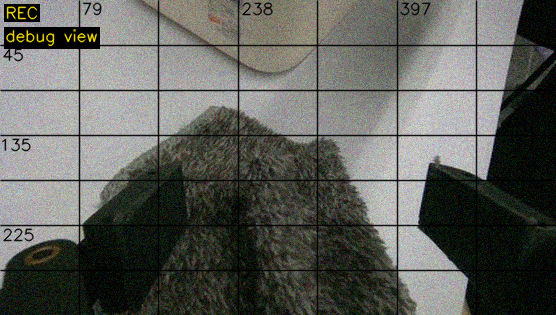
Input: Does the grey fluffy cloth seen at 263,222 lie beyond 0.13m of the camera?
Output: No
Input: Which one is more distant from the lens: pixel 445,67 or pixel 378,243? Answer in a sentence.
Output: It would be pixel 445,67.
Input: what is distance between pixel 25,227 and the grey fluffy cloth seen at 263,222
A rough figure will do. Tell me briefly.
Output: Straight line: 0.13m.
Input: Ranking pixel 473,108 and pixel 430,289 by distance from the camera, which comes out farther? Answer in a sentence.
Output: I'd go with pixel 473,108.
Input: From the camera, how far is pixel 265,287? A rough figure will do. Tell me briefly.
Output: About 0.10m.
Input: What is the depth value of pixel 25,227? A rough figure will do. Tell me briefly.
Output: Estimated at 0.15m.
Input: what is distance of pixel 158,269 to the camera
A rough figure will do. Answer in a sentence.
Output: I'd say 0.08m.
